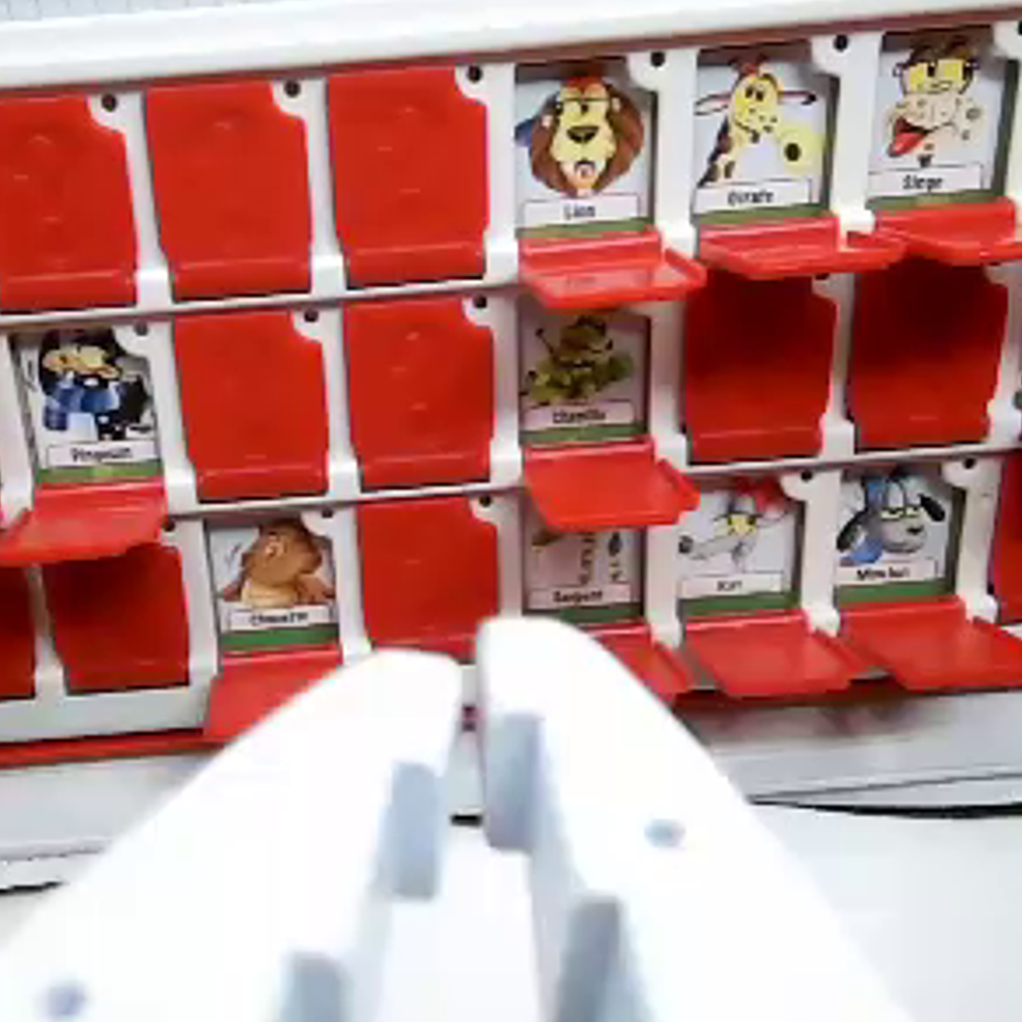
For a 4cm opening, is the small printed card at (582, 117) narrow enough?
yes
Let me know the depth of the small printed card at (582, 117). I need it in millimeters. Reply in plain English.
From the lens, the small printed card at (582, 117) is about 219mm away.
